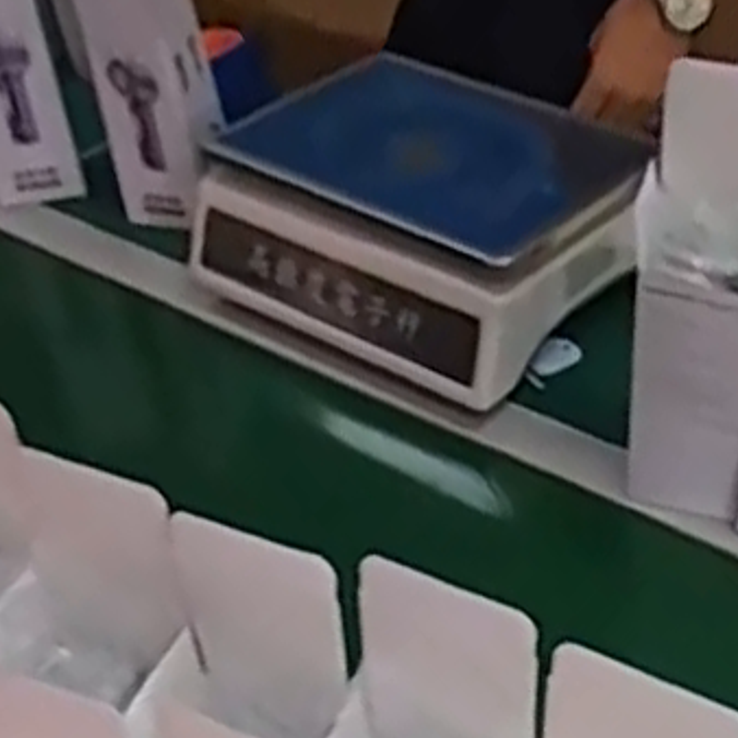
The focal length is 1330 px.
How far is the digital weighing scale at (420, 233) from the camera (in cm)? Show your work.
Edge pixels: (215, 134), (613, 283)
Physical span ~ 30.3 cm
Apparent span = sqrt((613 - 215)**2 + (283 - 134)**2) = 425 px
Distance from the camera = focal length * physical span / apparent span = 1330 * 30.3 / 425 = 94.8 cm
